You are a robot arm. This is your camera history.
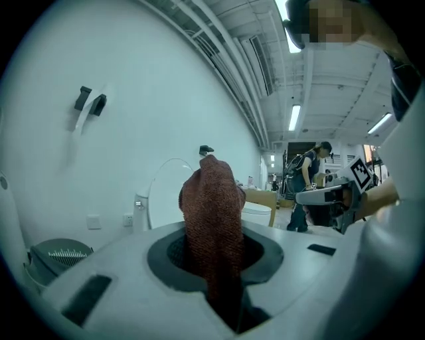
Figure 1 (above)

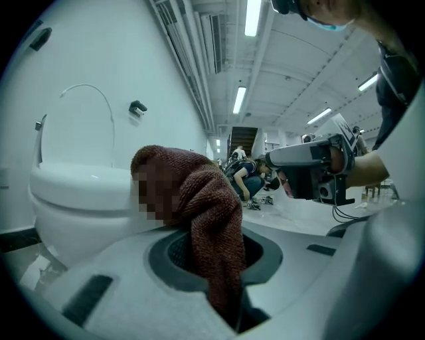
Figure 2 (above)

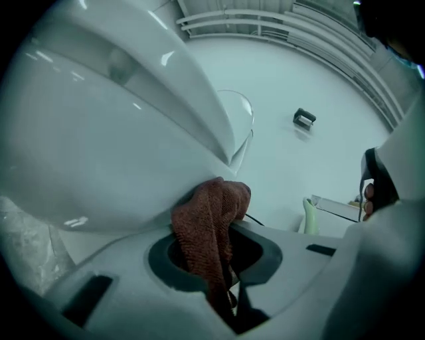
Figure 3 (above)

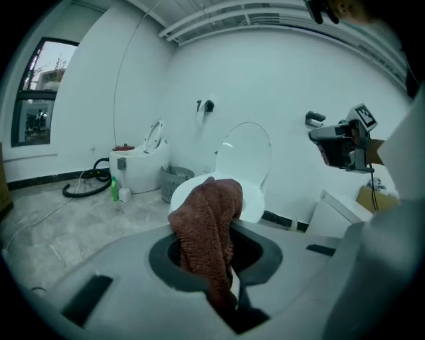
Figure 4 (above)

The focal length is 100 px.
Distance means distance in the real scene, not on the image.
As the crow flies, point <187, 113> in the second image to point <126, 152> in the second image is 202.4 cm.
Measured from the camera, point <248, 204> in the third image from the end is 116.9 cm away.
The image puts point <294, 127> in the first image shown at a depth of 243.4 cm.
